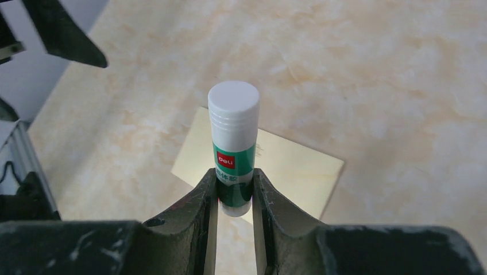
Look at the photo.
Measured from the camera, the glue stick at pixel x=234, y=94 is 3.8 in away.
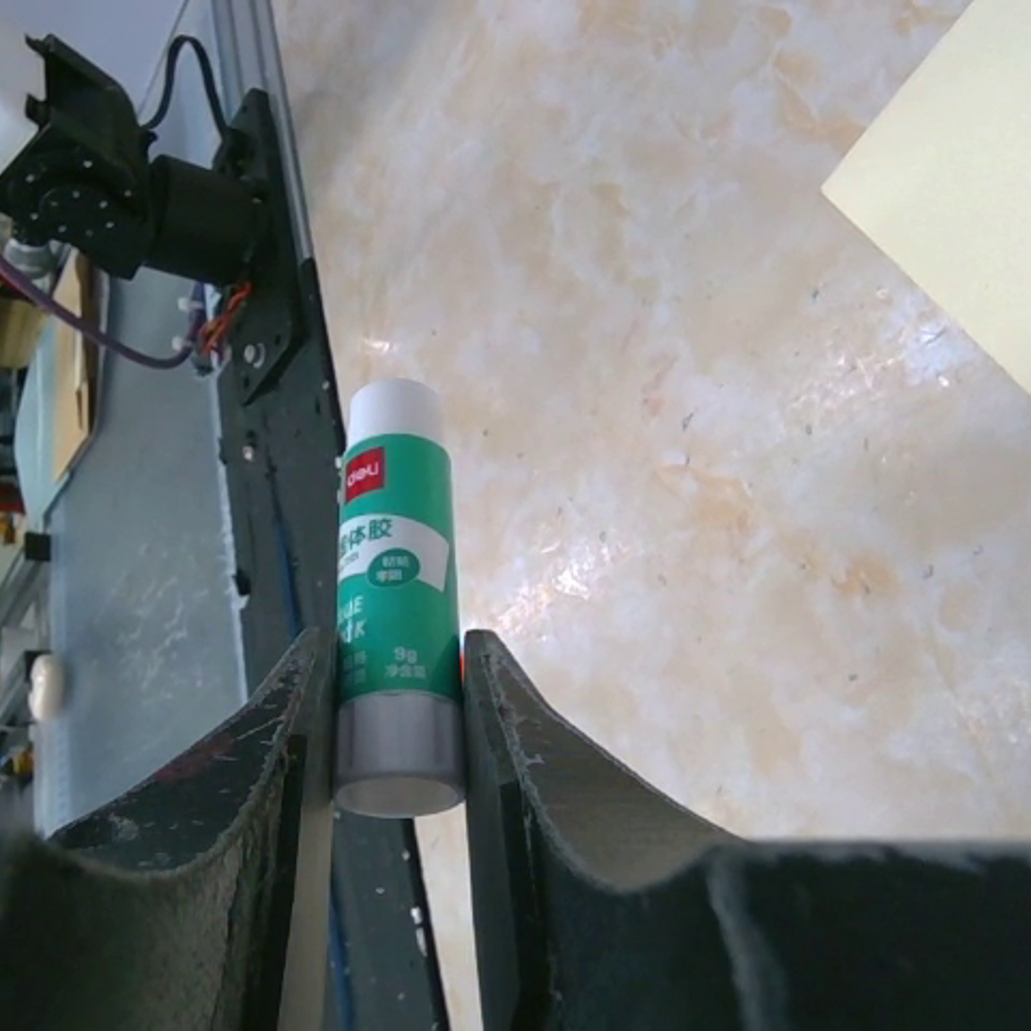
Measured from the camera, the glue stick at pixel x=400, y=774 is 4.9 in away.
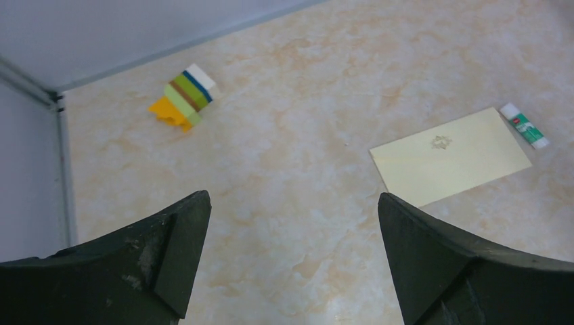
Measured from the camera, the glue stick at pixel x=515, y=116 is 17.9 in away.
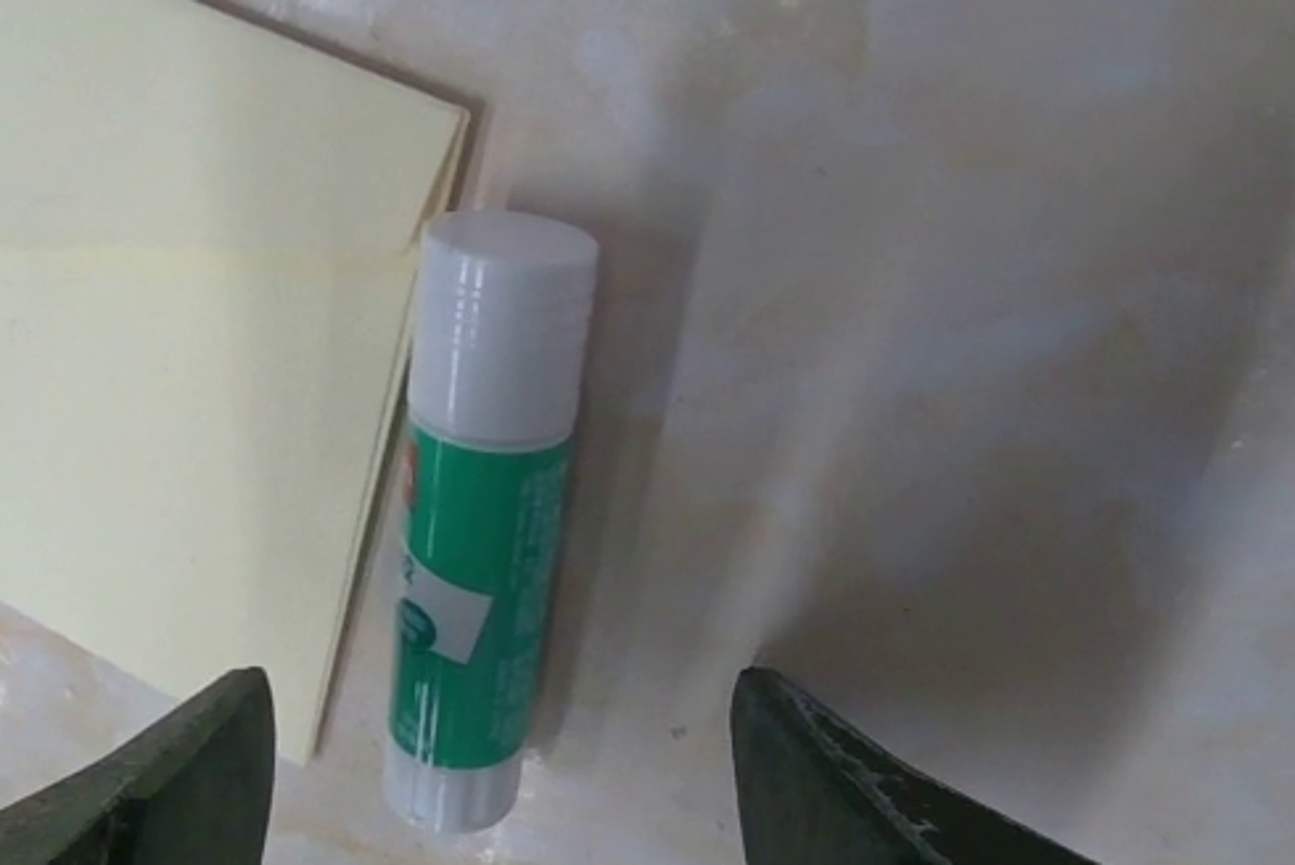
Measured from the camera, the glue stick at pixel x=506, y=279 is 4.9 in away.
